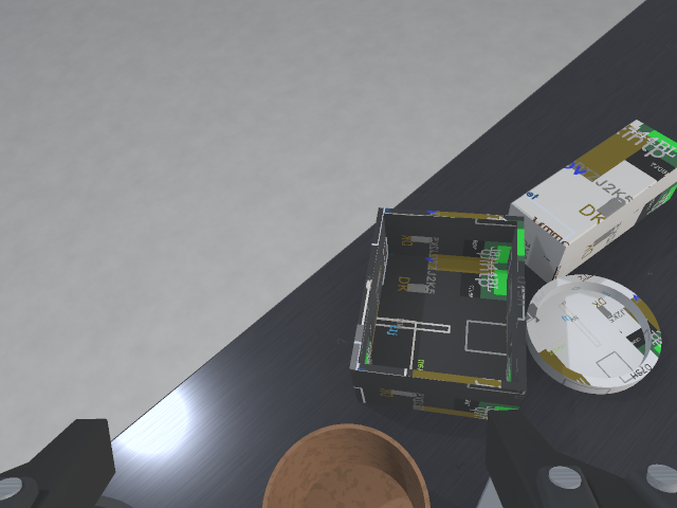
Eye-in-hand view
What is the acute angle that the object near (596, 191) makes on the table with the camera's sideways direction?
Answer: About 34 deg.
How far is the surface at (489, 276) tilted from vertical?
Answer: About 90 deg.
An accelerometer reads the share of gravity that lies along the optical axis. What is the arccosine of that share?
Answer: About 36 deg.
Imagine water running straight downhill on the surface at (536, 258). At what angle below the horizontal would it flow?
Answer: About 90 deg.
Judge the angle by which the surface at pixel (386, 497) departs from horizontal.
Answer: About 0 deg.
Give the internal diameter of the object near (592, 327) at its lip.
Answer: About 2 in.
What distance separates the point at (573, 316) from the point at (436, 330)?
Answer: About 3 in.
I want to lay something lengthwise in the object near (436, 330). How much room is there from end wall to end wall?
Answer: About 4 in.
